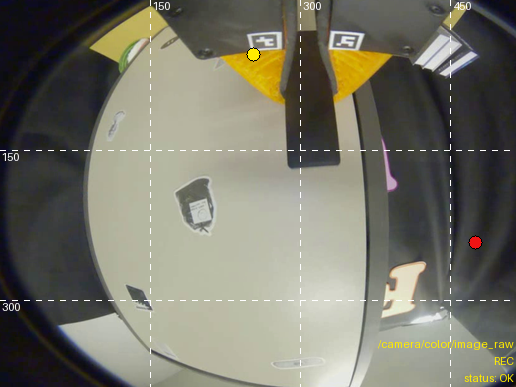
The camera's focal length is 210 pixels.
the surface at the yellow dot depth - 8 centimeters
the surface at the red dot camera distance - 41 centimeters
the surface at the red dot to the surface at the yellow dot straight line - 90 centimeters
